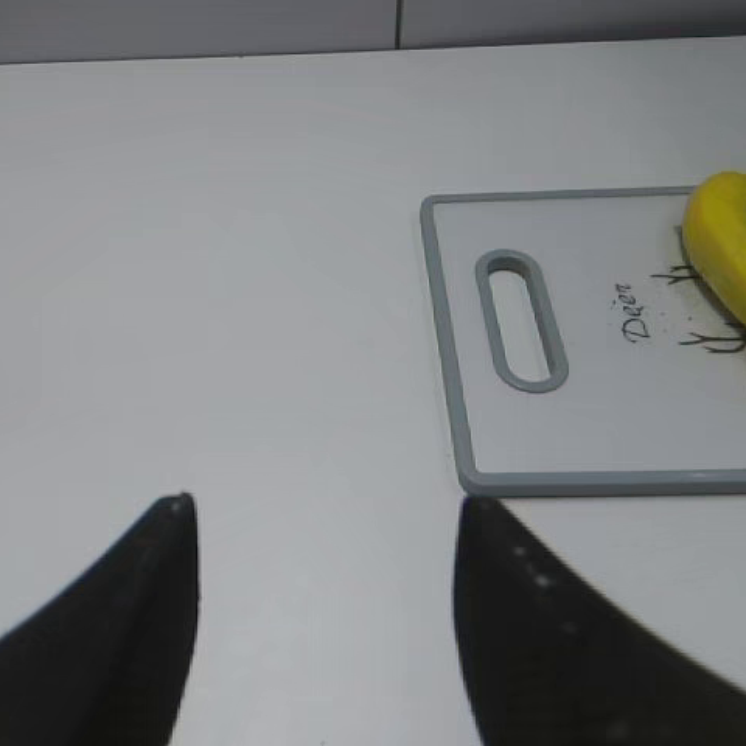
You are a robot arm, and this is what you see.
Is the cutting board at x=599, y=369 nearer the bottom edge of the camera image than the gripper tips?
no
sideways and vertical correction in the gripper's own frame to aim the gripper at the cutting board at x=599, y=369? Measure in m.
right: 0.153 m, down: 0.084 m
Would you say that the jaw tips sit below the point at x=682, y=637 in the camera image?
no
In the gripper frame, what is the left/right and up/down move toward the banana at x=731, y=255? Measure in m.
right: 0.230 m, down: 0.029 m
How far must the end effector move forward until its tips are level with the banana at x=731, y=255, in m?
0.321 m
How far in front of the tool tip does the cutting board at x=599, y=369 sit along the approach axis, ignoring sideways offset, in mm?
288 mm
